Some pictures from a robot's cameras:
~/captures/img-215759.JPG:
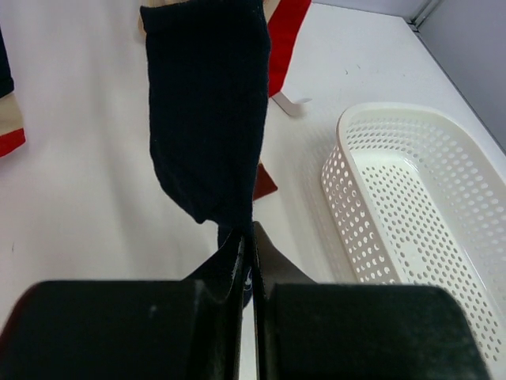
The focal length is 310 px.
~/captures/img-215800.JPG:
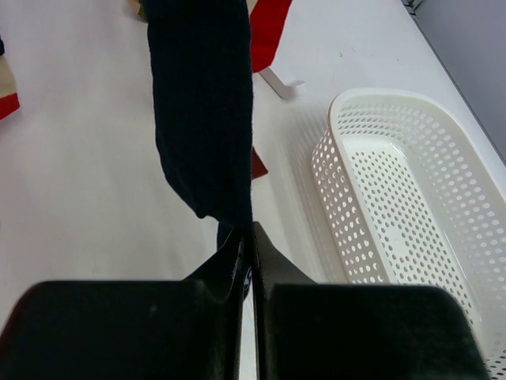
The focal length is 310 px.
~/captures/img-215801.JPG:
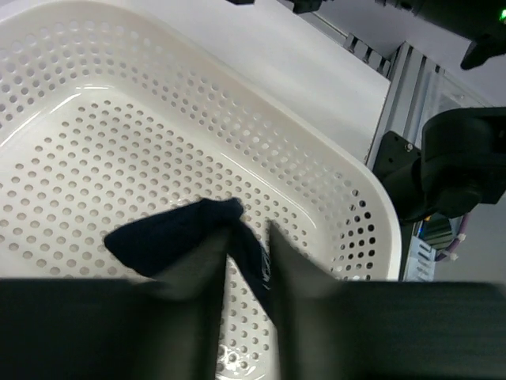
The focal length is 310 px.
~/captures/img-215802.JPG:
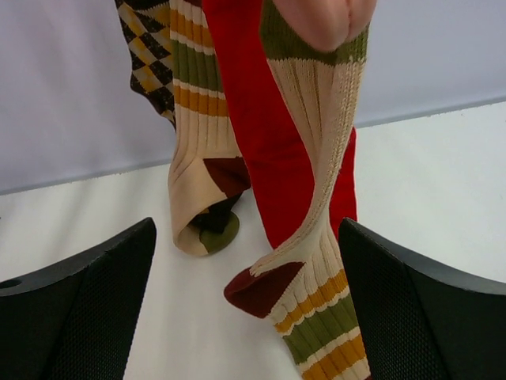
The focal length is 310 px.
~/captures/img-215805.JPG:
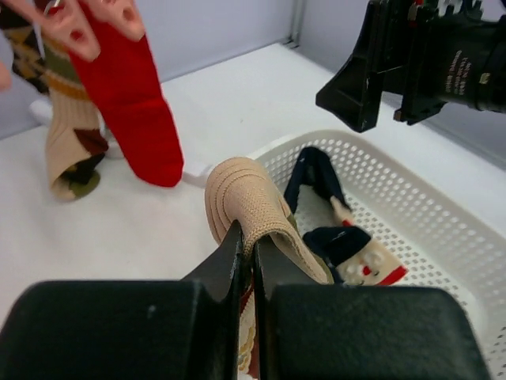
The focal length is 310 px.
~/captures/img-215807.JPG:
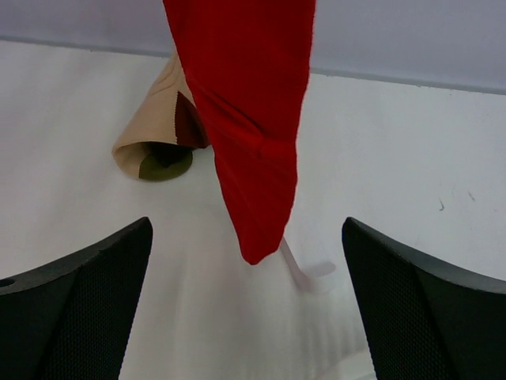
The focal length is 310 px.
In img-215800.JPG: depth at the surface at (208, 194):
0.128 meters
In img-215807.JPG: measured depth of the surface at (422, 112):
0.402 meters
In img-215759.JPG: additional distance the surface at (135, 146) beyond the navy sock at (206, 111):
0.219 meters
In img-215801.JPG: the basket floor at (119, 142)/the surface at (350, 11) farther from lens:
the surface at (350, 11)
